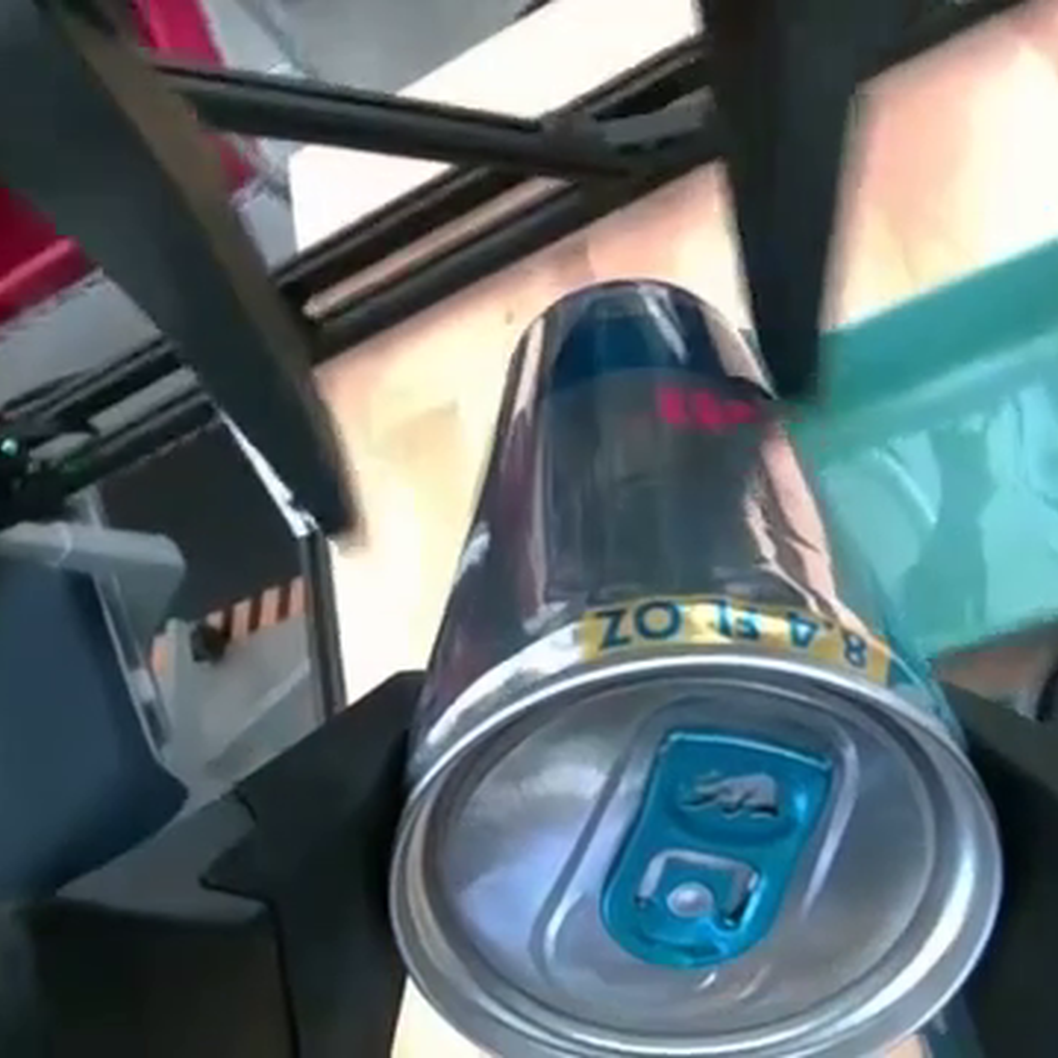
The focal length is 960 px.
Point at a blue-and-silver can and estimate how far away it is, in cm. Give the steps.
Pixel: (695, 877)
Edge pixels: (430, 670), (930, 670)
Apparent span = 930 - 430 = 500 px
True span ≈ 4.4 cm
Depth = focal length · true span / apparent span = 960 · 4.4 / 500 = 8.4 cm
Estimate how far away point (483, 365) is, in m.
0.525
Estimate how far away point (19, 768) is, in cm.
102.9
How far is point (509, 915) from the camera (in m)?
0.086
